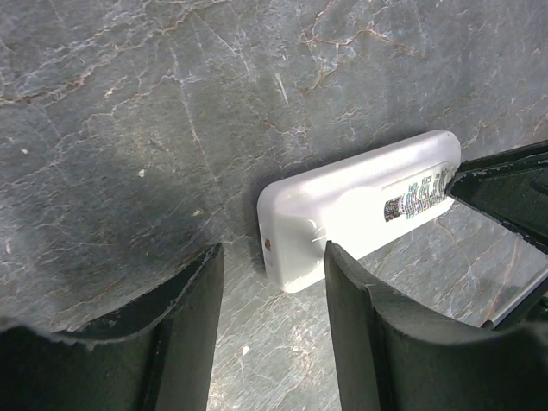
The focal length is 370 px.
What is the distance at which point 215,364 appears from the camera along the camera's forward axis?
16.6cm

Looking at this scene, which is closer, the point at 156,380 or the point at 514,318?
the point at 156,380

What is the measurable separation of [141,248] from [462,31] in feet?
0.695

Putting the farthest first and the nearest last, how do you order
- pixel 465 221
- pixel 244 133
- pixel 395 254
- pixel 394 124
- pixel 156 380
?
pixel 465 221
pixel 395 254
pixel 394 124
pixel 244 133
pixel 156 380

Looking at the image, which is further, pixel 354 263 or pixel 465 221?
pixel 465 221

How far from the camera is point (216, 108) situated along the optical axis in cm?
13.8

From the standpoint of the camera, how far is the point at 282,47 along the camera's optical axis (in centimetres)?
14.8

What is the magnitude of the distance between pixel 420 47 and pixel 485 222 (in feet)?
0.528

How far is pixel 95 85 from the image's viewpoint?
0.114 m

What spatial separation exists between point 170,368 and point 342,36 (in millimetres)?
150

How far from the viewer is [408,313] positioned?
8.0 cm

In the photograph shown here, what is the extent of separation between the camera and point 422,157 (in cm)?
18.2

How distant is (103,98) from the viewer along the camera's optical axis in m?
0.116

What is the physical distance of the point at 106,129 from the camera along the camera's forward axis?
0.118 m

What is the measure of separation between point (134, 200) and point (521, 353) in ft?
0.390

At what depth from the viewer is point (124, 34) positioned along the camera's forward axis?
11.5 centimetres

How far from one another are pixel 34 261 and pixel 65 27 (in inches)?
2.77

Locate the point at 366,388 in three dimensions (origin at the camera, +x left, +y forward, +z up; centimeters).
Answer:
(-2.0, 8.0, -4.0)

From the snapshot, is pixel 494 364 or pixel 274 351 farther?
pixel 274 351

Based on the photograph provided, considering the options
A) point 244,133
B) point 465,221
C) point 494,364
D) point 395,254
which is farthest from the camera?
point 465,221

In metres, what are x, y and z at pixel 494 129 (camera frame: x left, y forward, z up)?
(-0.158, 0.263, 0.054)

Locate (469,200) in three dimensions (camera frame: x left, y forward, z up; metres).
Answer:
(-0.097, 0.183, 0.002)
